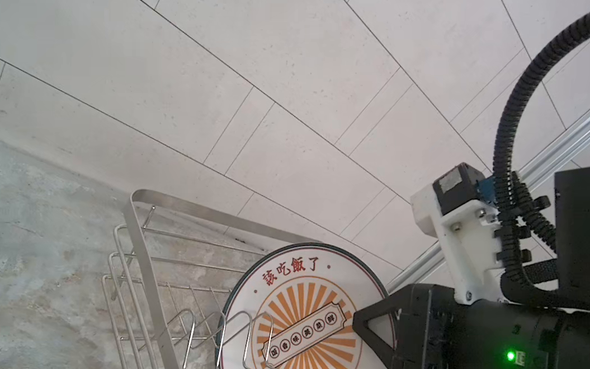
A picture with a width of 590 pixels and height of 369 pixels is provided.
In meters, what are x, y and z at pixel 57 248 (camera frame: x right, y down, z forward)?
(-0.230, 0.058, 0.342)

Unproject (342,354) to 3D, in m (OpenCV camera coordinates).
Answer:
(0.042, 0.142, 0.317)

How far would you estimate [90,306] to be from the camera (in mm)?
319

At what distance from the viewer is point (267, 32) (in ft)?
1.542

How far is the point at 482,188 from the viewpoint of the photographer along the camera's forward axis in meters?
0.261

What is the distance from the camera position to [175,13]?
0.424 meters

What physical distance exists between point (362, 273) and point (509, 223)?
0.143 metres

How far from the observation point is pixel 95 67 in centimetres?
42.0

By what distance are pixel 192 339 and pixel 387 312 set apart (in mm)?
207

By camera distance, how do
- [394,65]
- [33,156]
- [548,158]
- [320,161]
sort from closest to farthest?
[33,156]
[394,65]
[320,161]
[548,158]

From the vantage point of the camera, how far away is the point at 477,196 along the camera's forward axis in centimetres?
25.5

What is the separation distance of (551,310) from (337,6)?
15.26 inches

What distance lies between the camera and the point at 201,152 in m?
0.522

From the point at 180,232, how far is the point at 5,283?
22.9cm

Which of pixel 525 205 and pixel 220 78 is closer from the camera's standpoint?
pixel 525 205

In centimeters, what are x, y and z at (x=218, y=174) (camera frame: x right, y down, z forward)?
(-11.4, -0.9, 55.1)

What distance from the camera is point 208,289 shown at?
0.446 meters

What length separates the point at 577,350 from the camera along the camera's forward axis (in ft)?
0.581

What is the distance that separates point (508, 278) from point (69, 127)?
0.461m

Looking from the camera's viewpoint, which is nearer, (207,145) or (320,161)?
(207,145)

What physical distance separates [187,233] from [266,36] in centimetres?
25.2

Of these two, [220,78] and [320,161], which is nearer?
[220,78]

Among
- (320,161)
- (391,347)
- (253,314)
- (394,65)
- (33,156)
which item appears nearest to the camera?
(391,347)
